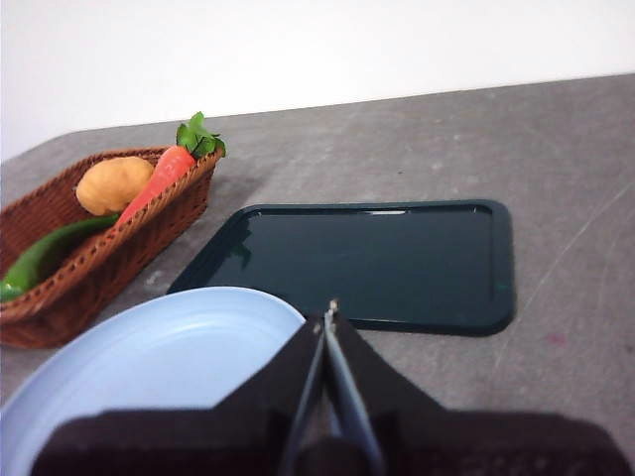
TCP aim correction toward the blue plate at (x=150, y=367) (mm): 122 left, 125 down
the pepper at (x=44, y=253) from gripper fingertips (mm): 383
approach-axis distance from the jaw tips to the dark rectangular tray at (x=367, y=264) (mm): 220
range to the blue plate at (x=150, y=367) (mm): 310
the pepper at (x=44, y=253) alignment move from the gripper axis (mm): 255 left, 90 down
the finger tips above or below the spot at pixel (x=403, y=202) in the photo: below
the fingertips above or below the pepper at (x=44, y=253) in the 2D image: below
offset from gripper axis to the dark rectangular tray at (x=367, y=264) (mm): 33 right, 78 down
